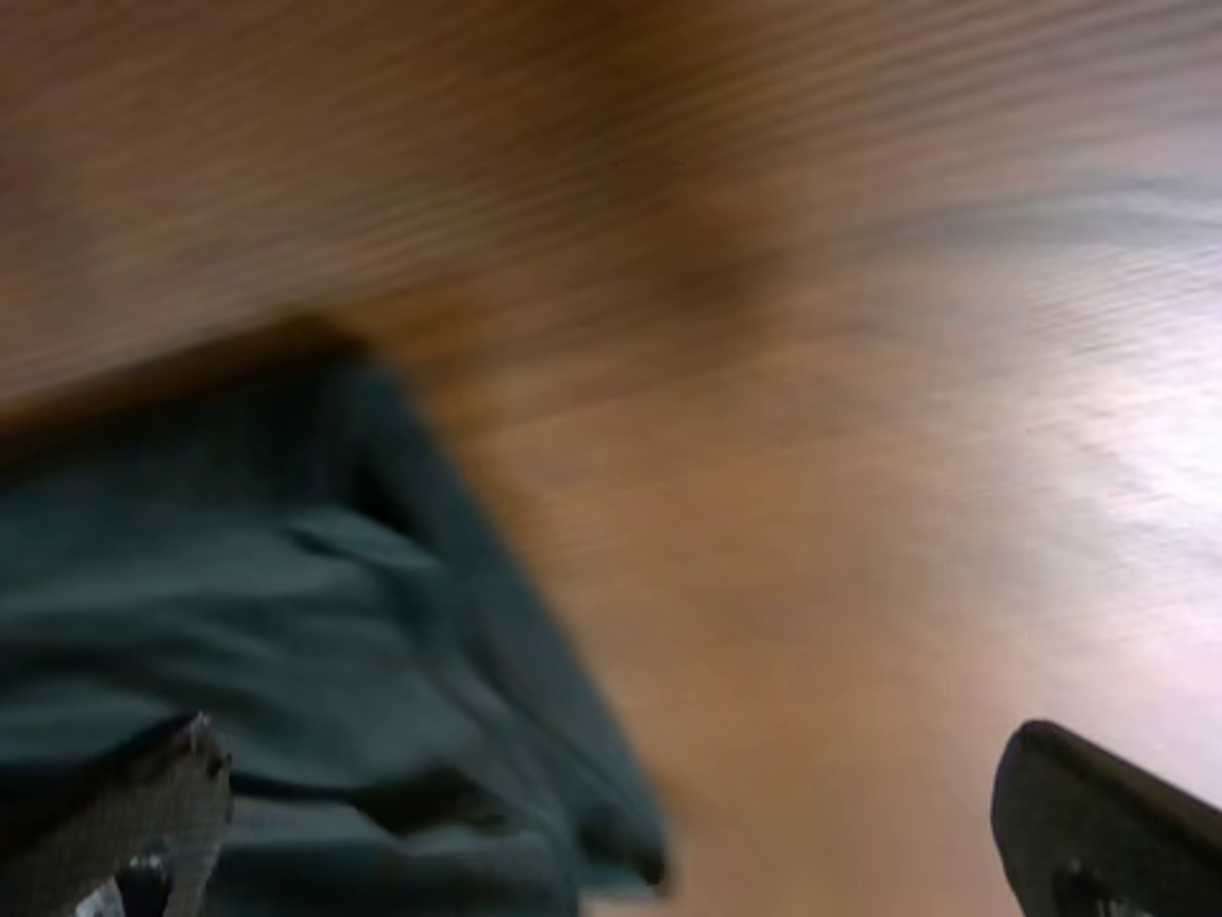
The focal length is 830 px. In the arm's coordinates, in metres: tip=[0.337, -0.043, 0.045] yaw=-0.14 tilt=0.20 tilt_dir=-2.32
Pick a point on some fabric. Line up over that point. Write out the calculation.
Fabric: pixel (238, 564)
Going straight down, the gripper lands at: (653, 469)
Error right in the image ≈ -0.080 m
Error up in the image ≈ -0.026 m
Image right, in the arm's axes = (cos(yaw), sin(yaw)) = (cos(-0.14), sin(-0.14)) = (0.990, -0.140)
Image up, in the arm's axes = (-sin(yaw), cos(yaw)) = (0.140, 0.990)
Move = error right × image right + error up × image up = -0.080 × (0.990, -0.140) + (-0.026) × (0.140, 0.990) = (-0.083, -0.015) m
Goal = tip + move = (0.337, -0.043) + (-0.083, -0.015) = (0.254, -0.058) m
Distance to move = √((-0.083)² + (-0.015)²) = 0.084 m
Lined up before moving (within 0.02 m)? 0.084 ≥ 0.02, so no
